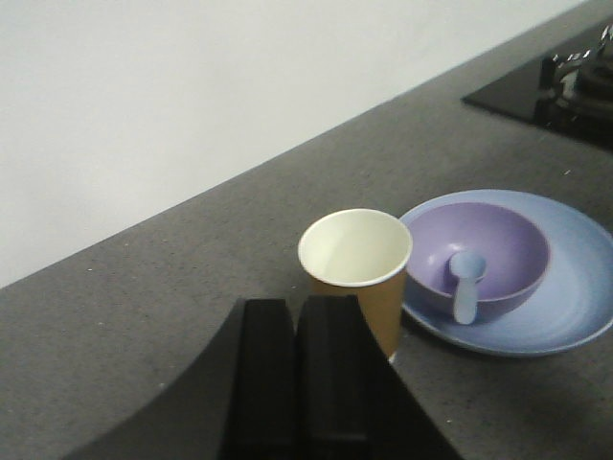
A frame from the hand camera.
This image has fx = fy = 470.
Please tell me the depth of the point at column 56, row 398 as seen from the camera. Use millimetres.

453 mm

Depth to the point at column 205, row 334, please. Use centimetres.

48 cm

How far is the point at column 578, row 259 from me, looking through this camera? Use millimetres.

469 mm

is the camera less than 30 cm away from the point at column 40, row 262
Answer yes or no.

no

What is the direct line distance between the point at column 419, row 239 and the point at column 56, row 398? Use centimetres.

38 cm

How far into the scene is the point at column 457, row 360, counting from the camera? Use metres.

0.41 m

